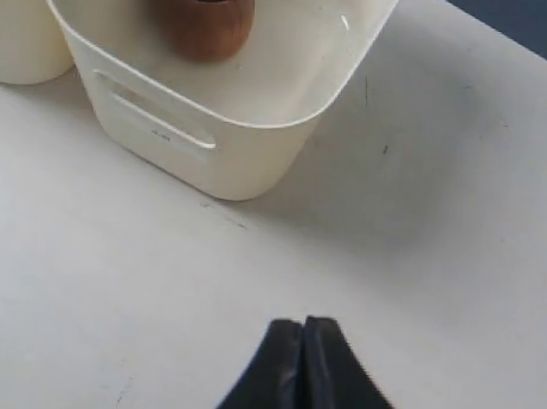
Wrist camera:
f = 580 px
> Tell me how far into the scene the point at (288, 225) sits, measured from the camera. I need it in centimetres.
45.4
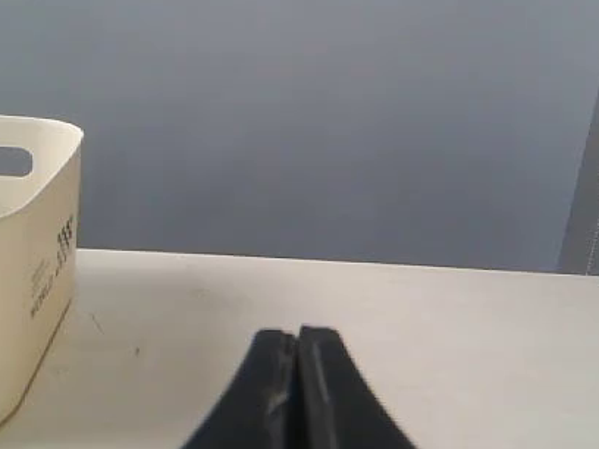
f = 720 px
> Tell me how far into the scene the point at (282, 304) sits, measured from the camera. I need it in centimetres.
63.2
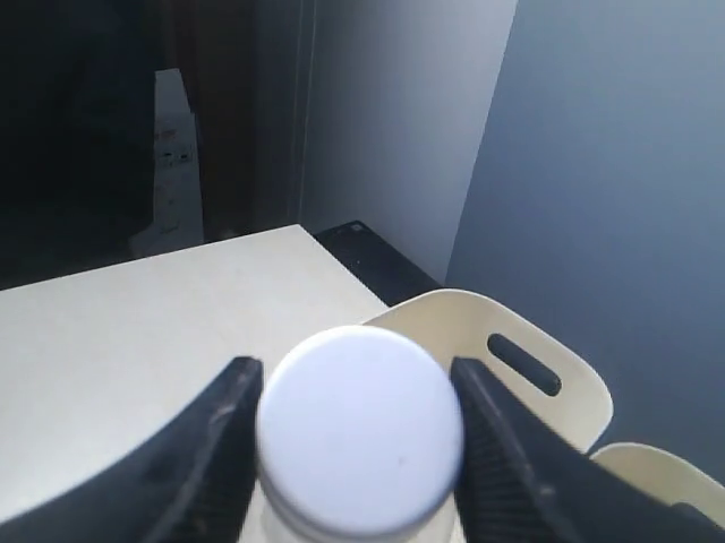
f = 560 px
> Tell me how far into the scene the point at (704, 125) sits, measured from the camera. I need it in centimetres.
60.3
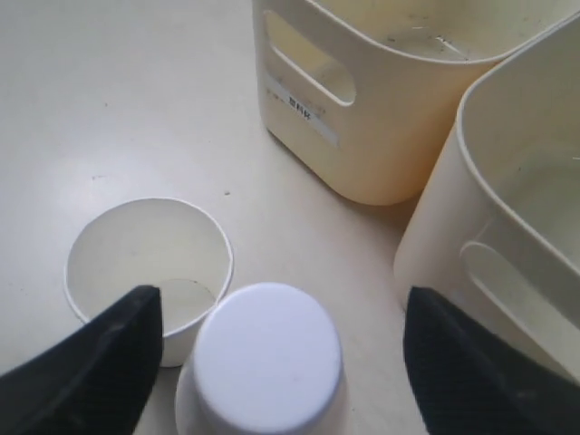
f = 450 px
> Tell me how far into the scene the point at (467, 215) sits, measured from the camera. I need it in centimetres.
17.9
